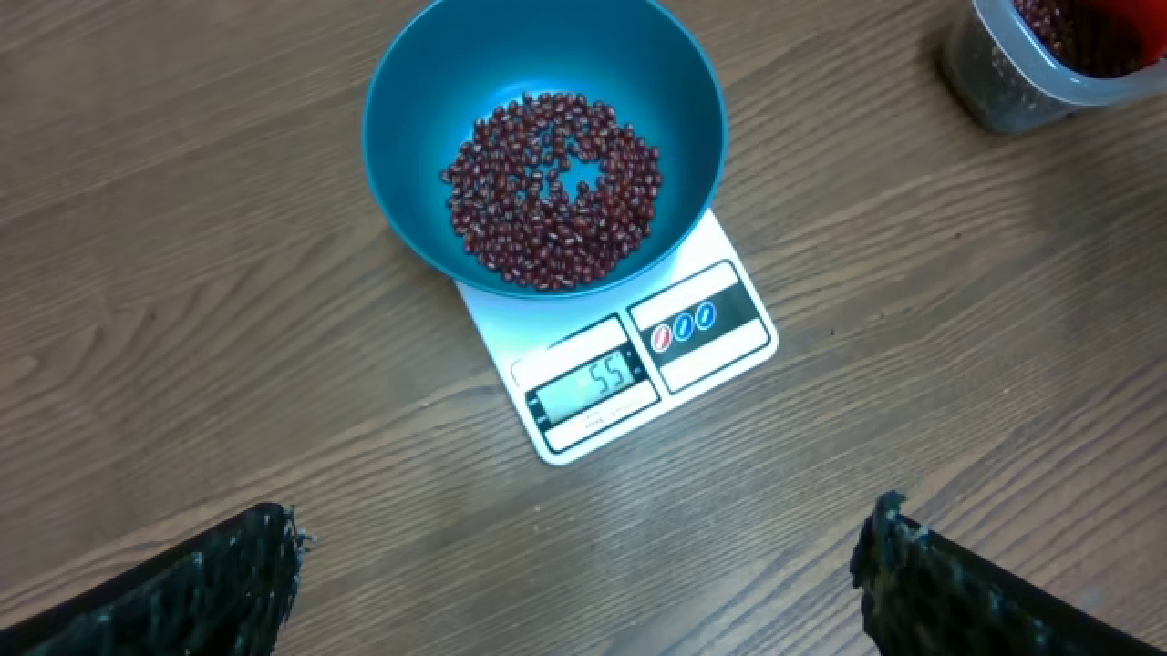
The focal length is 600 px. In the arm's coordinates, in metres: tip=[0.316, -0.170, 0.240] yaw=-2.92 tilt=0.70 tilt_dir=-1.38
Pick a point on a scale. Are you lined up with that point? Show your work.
Scale: pixel (732, 356)
Where the gripper would land if lowered vertically: (570, 495)
Gap right in the picture ≈ 0.090 m
Gap up in the picture ≈ 0.078 m
Picture right, in the arm's axes = (cos(yaw), sin(yaw)) = (cos(-2.92), sin(-2.92)) = (-0.976, -0.220)
Picture up, in the arm's axes = (-sin(yaw), cos(yaw)) = (0.220, -0.976)
Move = gap right * picture right + gap up * picture up = 0.090 * (-0.976, -0.220) + 0.078 * (0.220, -0.976) = (-0.071, -0.096) m
Target = tip + move = (0.316, -0.170) + (-0.071, -0.096) = (0.245, -0.266) m
Distance to move = sqrt((-0.071)^2 + (-0.096)^2) = 0.119 m
Lined up (within 0.02 m)? 0.119 >= 0.02, so no
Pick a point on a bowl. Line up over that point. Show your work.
Bowl: pixel (411, 110)
Where the gripper would land if lowered vertically: (570, 495)
Gap right in the picture ≈ -0.085 m
Gap up in the picture ≈ 0.190 m
Picture right, in the arm's axes = (cos(yaw), sin(yaw)) = (cos(-2.92), sin(-2.92)) = (-0.976, -0.220)
Picture up, in the arm's axes = (-sin(yaw), cos(yaw)) = (0.220, -0.976)
Move = gap right * picture right + gap up * picture up = -0.085 * (-0.976, -0.220) + 0.190 * (0.220, -0.976) = (0.125, -0.167) m
Target = tip + move = (0.316, -0.170) + (0.125, -0.167) = (0.441, -0.337) m
Distance to move = sqrt(0.125^2 + (-0.167)^2) = 0.209 m
Lined up before the move (within 0.02 m)? 0.209 >= 0.02, so no
